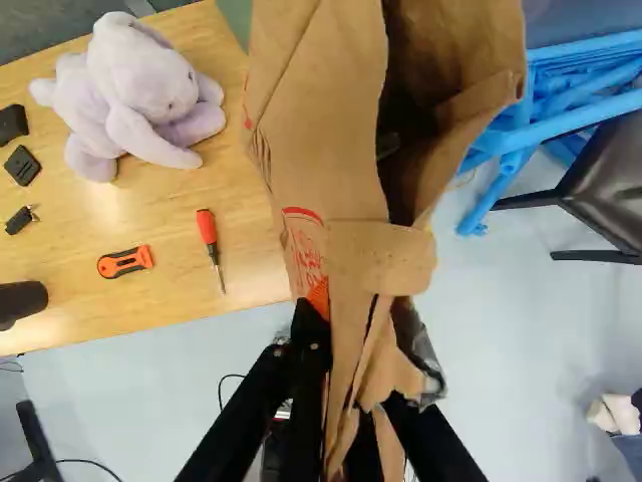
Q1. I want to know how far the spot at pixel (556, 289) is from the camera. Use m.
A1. About 1.21 m from the camera.

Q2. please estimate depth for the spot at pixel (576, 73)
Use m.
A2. Looks like 0.93 m.

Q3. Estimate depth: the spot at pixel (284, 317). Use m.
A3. Roughly 1.21 m.

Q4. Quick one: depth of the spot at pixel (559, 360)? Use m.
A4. Roughly 1.23 m from the viewpoint.

